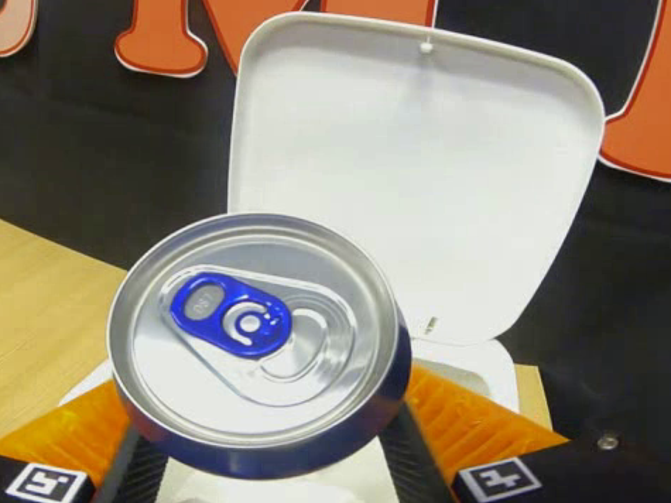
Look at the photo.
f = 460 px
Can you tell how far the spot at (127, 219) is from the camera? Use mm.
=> 569
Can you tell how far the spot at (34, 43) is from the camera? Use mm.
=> 399
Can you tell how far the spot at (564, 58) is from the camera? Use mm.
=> 311
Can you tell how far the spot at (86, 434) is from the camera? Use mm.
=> 95
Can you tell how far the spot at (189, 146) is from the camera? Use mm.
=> 459
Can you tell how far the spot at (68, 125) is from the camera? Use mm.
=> 476
